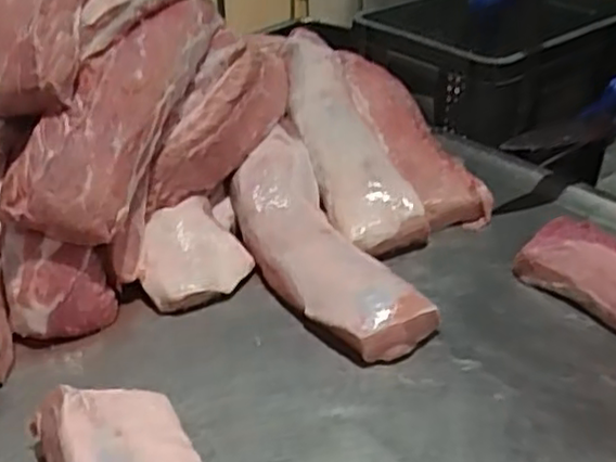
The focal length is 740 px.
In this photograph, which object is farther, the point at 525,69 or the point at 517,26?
the point at 517,26

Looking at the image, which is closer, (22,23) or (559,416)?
(559,416)

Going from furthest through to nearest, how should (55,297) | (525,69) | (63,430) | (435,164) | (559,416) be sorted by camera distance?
1. (525,69)
2. (435,164)
3. (55,297)
4. (559,416)
5. (63,430)

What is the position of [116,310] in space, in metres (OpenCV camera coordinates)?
(-0.239, 0.099, 0.911)

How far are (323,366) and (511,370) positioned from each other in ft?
0.69

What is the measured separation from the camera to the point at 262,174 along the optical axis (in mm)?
1057

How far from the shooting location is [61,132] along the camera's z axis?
867 mm

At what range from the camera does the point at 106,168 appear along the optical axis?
0.86m

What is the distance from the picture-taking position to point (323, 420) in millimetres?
762

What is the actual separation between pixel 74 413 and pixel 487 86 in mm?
916

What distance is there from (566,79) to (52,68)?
3.189 feet

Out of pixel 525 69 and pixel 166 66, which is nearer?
pixel 166 66

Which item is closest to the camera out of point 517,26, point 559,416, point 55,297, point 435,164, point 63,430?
point 63,430

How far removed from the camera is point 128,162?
88.0 cm

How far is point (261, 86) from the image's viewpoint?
44.61 inches

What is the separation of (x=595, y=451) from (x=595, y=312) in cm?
21.8

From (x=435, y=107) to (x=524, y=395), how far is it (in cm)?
66.9

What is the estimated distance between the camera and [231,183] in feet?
3.48

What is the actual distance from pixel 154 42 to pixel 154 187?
196 millimetres

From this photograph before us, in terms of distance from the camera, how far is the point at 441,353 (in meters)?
0.86

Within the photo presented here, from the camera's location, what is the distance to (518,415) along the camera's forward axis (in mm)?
766

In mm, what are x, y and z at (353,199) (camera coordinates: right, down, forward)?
(64, -45, 1049)

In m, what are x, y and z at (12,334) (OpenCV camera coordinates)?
(-0.348, 0.122, 0.856)
